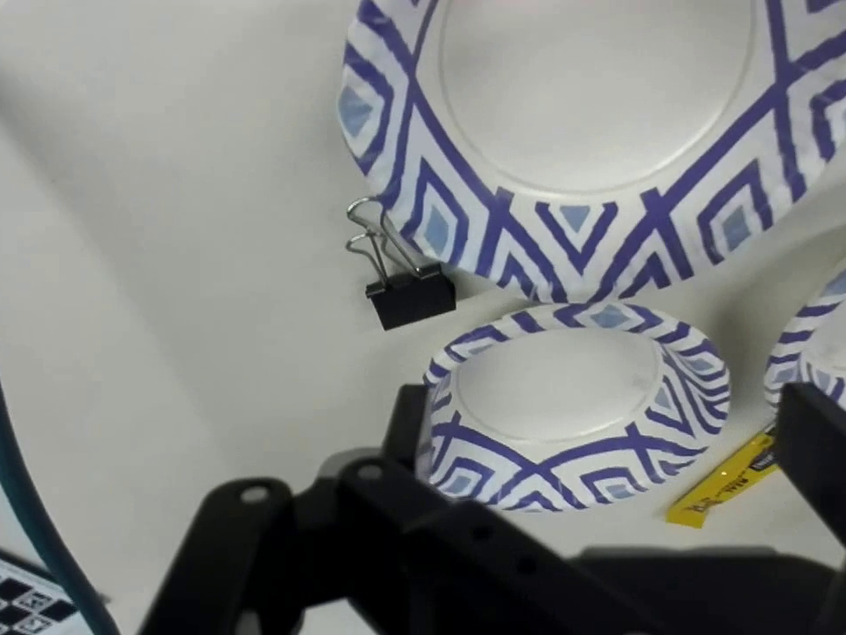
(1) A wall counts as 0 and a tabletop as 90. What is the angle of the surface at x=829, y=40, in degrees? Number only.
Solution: 31
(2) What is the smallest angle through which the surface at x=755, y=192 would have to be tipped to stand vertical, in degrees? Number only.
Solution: 32
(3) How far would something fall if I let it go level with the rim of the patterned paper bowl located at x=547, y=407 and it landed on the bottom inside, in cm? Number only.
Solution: 3
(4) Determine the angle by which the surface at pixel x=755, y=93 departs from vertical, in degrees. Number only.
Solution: 20
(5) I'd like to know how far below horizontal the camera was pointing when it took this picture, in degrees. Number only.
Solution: 46
